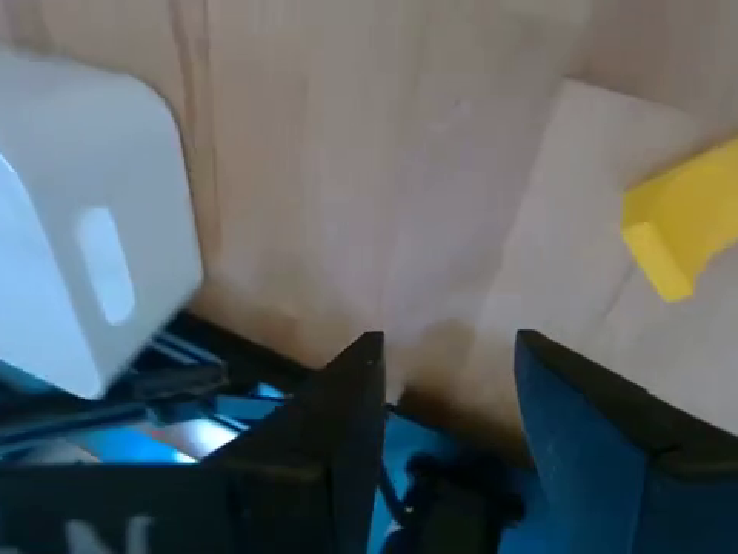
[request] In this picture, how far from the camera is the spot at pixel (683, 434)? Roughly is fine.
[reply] 6cm
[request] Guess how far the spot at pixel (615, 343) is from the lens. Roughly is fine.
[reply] 20cm
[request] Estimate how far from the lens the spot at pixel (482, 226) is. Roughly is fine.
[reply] 20cm
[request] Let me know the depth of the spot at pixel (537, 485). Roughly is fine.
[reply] 24cm
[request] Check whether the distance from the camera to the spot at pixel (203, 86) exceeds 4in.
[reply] yes
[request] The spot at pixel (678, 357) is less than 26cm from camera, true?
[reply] yes
